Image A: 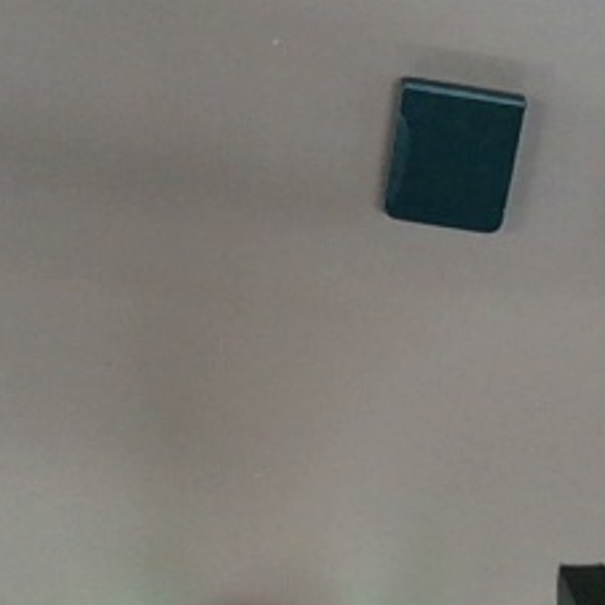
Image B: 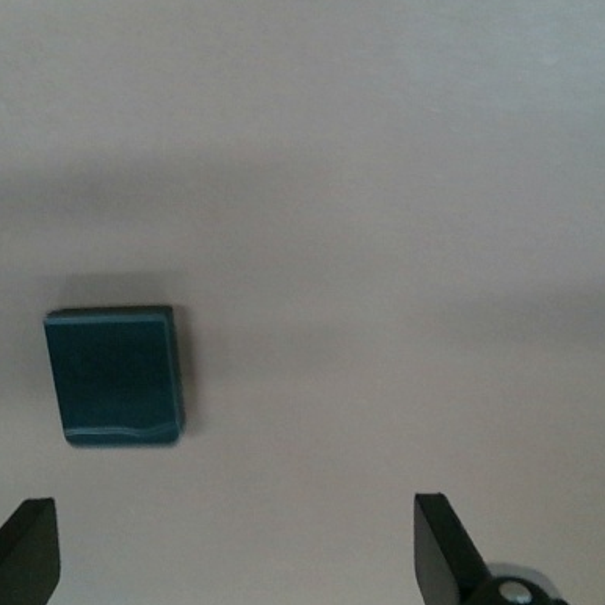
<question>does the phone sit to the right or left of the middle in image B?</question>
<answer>Left.</answer>
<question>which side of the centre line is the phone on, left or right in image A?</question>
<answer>Right.</answer>
